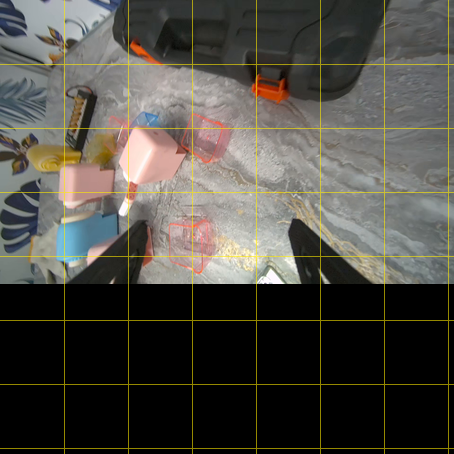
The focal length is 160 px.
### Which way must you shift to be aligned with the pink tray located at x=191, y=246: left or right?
From what I can see, left.

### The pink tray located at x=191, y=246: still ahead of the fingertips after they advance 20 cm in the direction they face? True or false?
false

